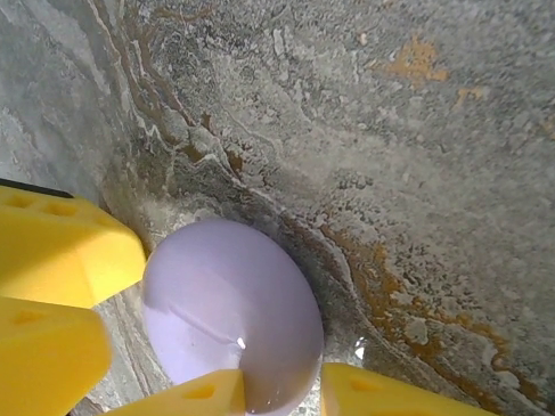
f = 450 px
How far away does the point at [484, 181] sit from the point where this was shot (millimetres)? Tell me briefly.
Roughly 72mm from the viewpoint.
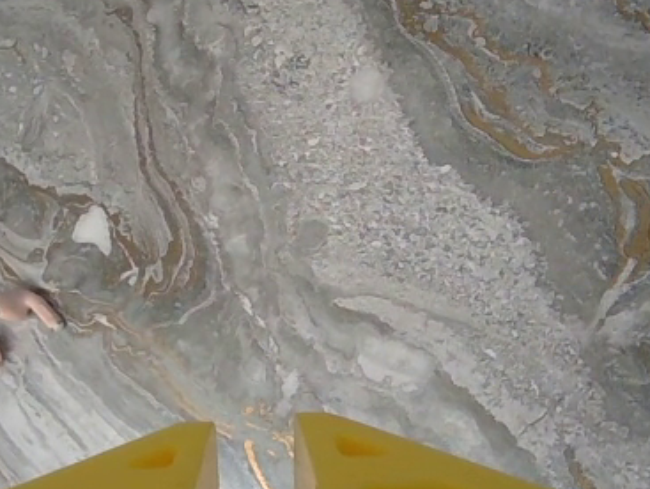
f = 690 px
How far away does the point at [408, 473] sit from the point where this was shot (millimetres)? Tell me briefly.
Roughly 76mm from the viewpoint.
